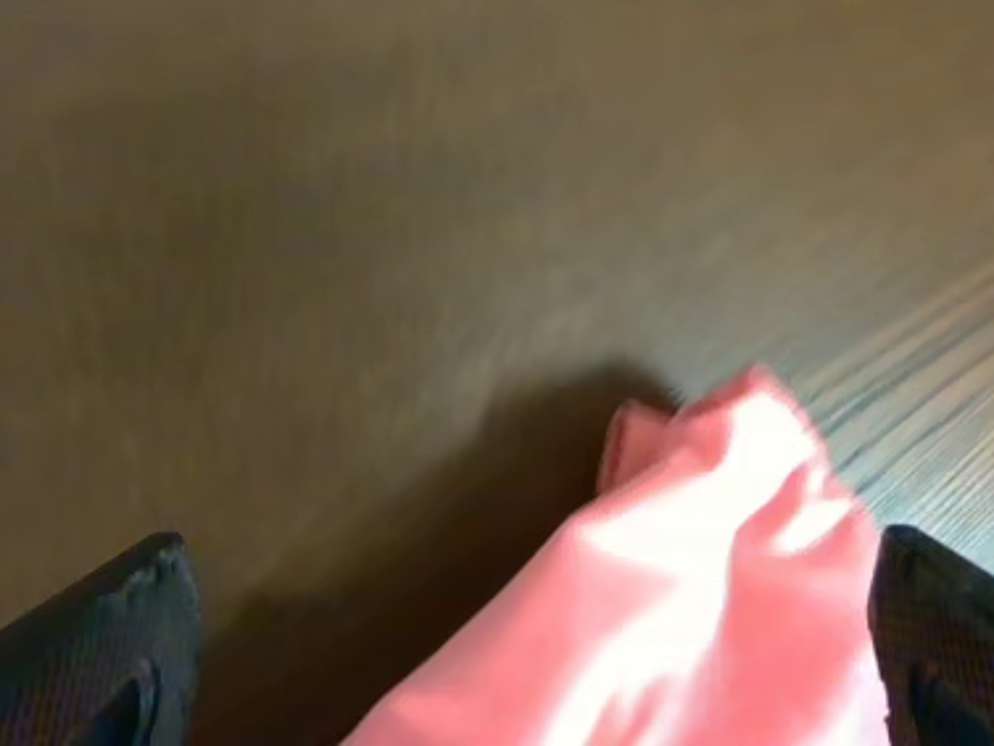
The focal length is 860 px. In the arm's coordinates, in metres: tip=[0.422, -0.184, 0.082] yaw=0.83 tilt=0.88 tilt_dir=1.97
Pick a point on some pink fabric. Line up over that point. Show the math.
Pink fabric: at (671, 631)
Where the gripper would land: (332, 565)
Offset right in the picture ≈ 0.059 m
Offset up in the picture ≈ -0.013 m
Picture right, in the arm's axes = (cos(yaw), sin(yaw)) = (cos(0.83), sin(0.83)) = (0.675, 0.738)
Picture up, in the arm's axes = (-sin(yaw), cos(yaw)) = (-0.738, 0.675)
Move = offset right · picture right + offset up · picture up = 0.059 · (0.675, 0.738) + (-0.013) · (-0.738, 0.675) = (0.049, 0.035) m
New position = tip + move = (0.422, -0.184) + (0.049, 0.035) = (0.471, -0.149) m
Length of the move = √(0.049² + 0.035²) = 0.060 m
Already lined up (within 0.02 m)? 0.060 ≥ 0.02, so no
